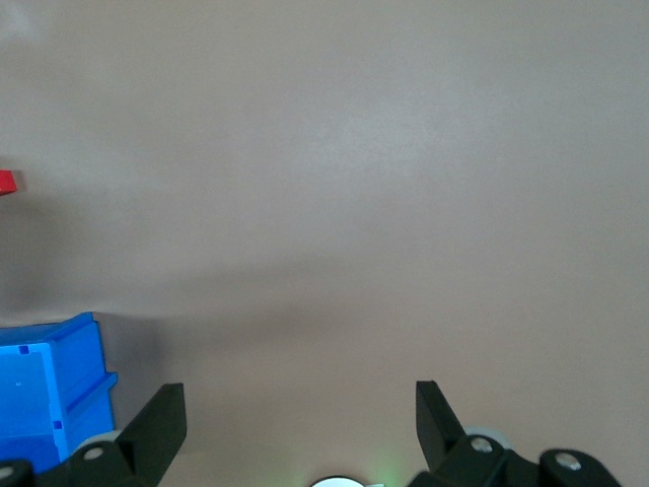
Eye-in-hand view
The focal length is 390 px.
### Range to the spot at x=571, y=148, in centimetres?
about 65.4cm

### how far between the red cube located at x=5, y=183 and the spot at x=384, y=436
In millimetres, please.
about 796mm

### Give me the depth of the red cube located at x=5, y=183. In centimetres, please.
about 64.6cm

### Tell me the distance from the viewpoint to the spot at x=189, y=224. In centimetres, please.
about 67.5cm

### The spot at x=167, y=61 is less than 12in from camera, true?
no

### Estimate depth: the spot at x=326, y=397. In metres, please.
about 0.720m

